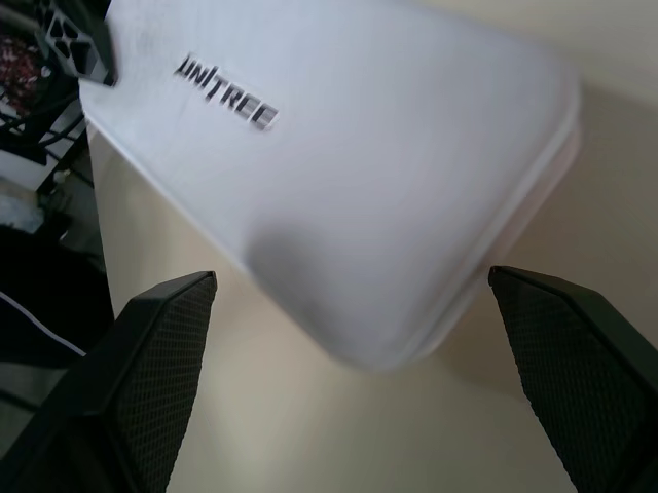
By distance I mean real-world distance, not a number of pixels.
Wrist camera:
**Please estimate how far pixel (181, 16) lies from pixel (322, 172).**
About 0.094 meters

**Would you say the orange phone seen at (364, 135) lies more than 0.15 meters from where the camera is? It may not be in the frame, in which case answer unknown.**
unknown

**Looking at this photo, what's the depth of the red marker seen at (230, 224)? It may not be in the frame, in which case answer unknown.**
unknown

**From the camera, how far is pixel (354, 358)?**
About 0.090 meters

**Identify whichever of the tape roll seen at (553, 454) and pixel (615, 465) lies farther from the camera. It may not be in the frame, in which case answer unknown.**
unknown

